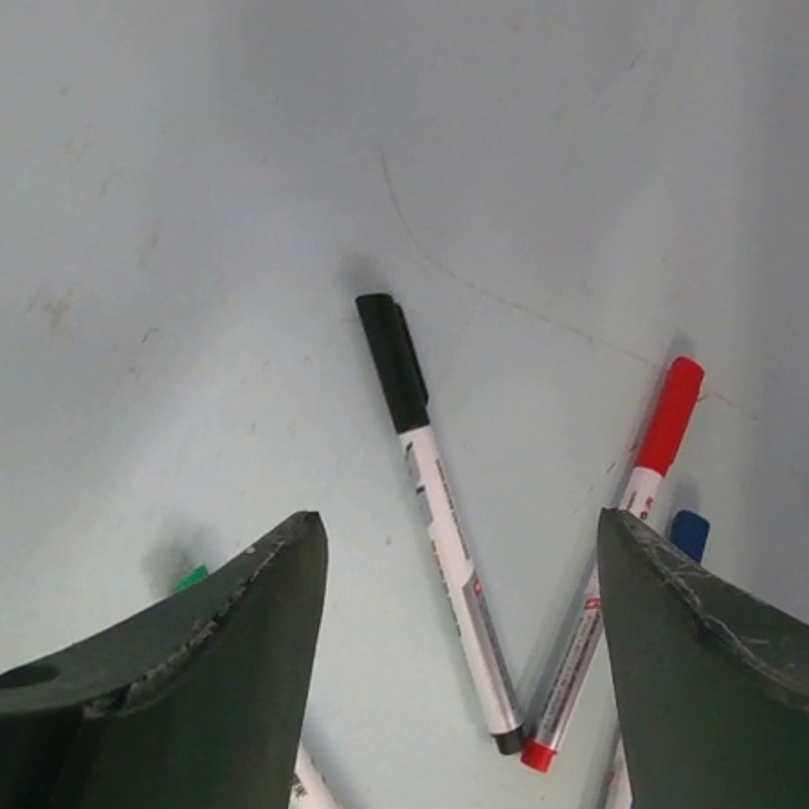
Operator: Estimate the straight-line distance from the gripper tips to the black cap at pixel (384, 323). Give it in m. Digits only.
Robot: 0.097
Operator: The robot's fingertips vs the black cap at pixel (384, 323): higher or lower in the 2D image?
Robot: lower
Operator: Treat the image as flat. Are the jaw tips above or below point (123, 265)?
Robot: below
